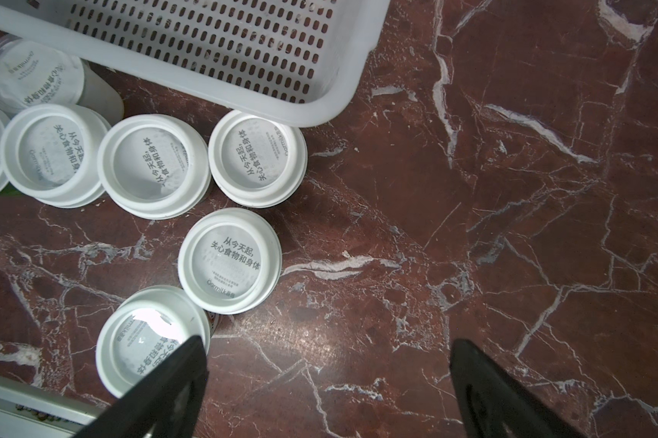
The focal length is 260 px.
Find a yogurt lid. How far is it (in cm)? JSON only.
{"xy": [258, 151], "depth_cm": 19.6}
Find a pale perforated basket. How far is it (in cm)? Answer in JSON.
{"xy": [263, 46], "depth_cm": 26.4}
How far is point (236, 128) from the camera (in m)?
0.192
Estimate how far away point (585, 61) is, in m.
0.280
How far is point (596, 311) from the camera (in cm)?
26.4
